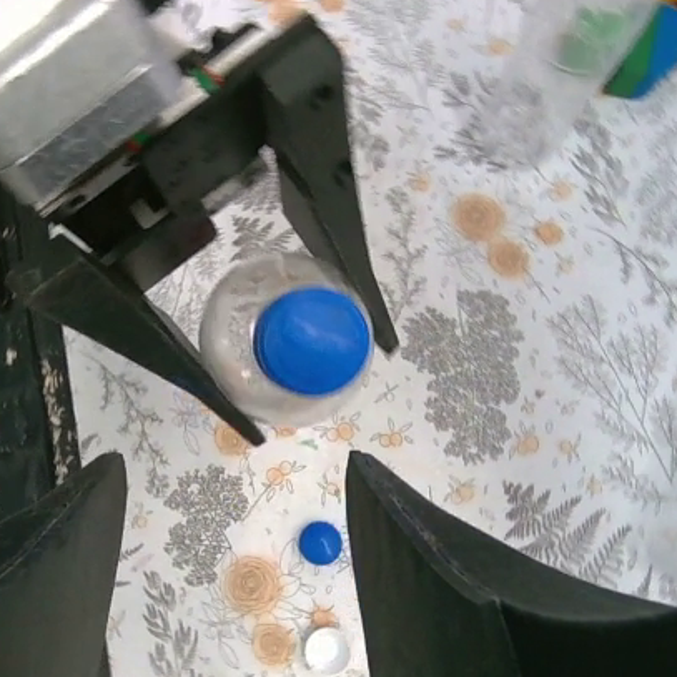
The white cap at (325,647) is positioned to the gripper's right.
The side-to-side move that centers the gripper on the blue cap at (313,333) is 2.0 cm to the right.
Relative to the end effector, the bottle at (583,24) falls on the right.
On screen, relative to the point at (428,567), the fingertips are higher.
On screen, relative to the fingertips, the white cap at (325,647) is lower.
